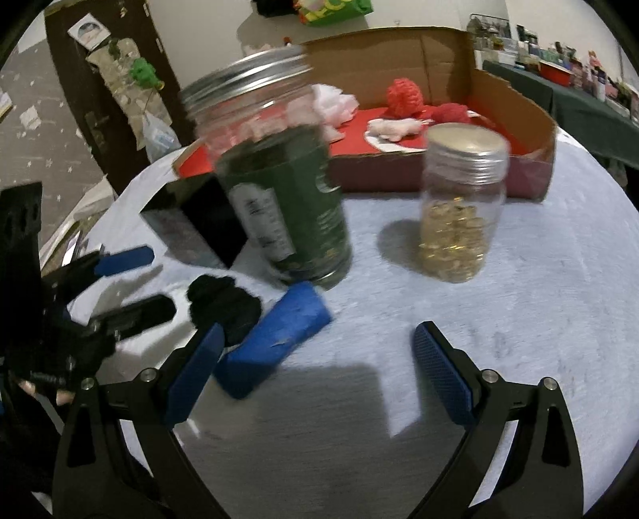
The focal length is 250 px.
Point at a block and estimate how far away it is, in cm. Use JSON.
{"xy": [276, 339], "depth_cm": 11.4}
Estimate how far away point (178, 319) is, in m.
0.159
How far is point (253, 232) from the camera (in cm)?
11.7
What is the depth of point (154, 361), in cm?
13.7
